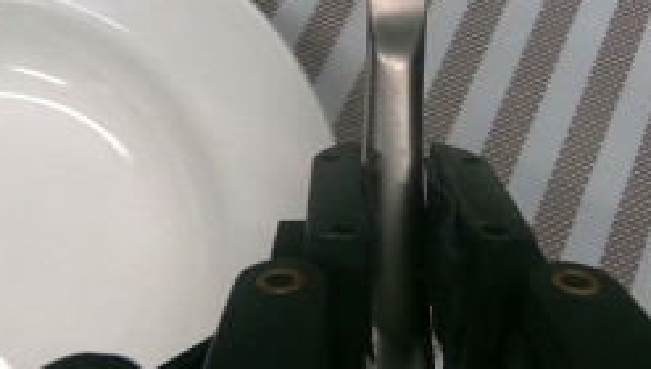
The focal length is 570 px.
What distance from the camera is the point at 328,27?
0.605ft

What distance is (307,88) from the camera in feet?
0.48

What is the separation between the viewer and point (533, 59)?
7.23 inches

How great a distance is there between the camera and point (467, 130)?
7.04 inches

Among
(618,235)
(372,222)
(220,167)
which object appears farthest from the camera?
(618,235)

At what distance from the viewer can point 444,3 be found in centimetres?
18.7

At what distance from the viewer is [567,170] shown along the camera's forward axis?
176 millimetres

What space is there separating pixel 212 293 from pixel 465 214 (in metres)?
0.09

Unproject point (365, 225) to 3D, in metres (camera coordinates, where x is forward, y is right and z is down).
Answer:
(0.078, 0.005, 0.006)

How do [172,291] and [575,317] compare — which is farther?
[172,291]

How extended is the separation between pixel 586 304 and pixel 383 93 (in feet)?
0.15

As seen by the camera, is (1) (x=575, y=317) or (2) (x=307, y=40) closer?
(1) (x=575, y=317)

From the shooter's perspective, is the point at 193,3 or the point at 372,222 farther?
the point at 193,3

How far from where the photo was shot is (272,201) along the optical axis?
14.3 centimetres

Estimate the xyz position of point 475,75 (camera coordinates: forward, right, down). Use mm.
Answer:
(183, 49, -35)

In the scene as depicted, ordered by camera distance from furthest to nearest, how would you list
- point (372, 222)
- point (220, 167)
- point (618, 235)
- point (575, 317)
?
point (618, 235) → point (220, 167) → point (372, 222) → point (575, 317)

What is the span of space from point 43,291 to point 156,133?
0.180 feet

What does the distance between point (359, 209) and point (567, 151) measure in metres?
0.12

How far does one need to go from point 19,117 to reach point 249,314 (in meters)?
0.14

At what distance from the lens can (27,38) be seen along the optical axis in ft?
0.53

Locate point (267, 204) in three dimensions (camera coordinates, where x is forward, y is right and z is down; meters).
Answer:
(0.143, -0.014, 0.005)

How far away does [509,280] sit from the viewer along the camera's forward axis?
7.4 cm

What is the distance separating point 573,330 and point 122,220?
133 millimetres
